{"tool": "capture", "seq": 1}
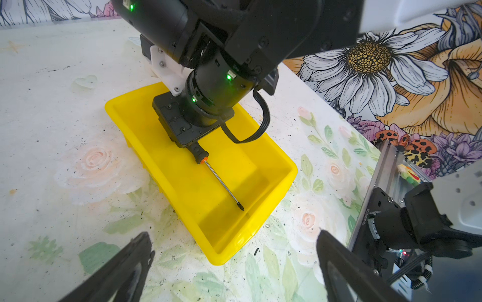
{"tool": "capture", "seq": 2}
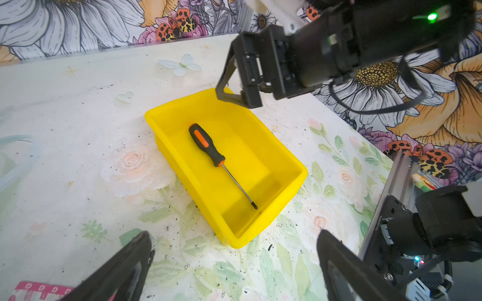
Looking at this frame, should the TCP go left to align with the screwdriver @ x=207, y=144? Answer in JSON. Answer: {"value": true}
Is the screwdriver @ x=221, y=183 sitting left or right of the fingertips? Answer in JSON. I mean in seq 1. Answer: {"value": "left"}
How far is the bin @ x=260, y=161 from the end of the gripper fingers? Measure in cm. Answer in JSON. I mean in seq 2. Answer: {"value_cm": 27.9}
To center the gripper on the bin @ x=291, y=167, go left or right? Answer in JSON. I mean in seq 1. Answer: {"value": "right"}
